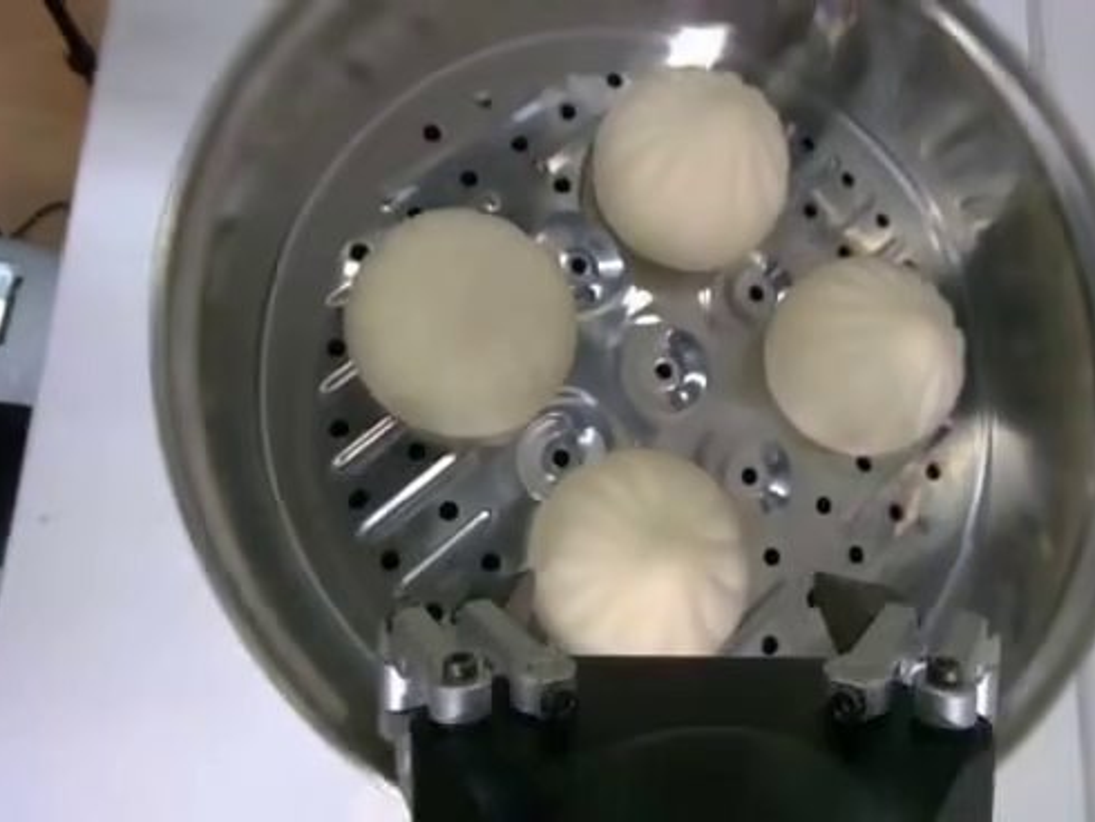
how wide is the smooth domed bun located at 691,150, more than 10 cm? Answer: No.
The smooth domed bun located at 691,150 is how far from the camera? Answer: Approximately 253 mm.
